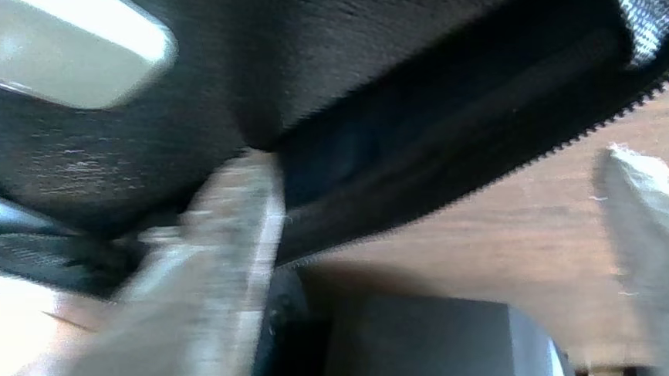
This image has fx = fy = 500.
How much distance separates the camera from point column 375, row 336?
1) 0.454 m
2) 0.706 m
1

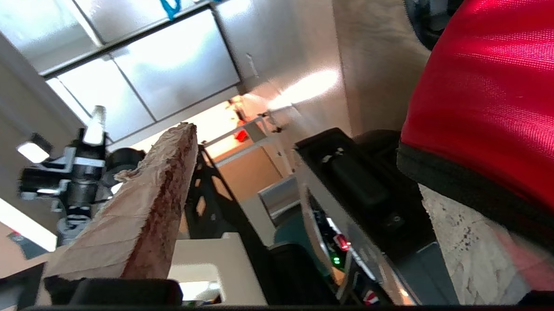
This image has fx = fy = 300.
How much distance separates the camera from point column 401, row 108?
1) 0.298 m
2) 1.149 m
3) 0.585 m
3

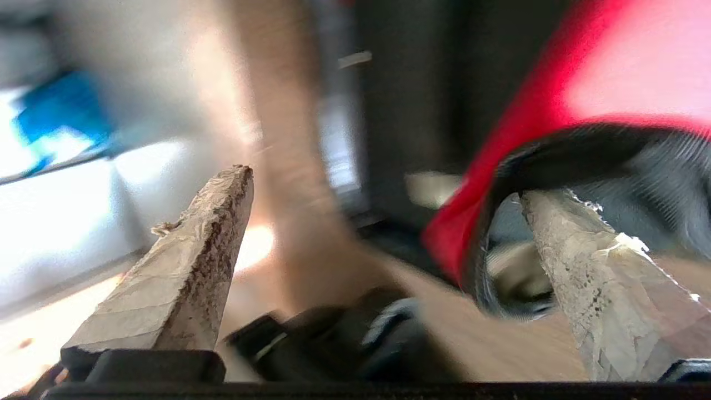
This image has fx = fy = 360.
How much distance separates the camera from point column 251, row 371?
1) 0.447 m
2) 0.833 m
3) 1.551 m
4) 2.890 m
1

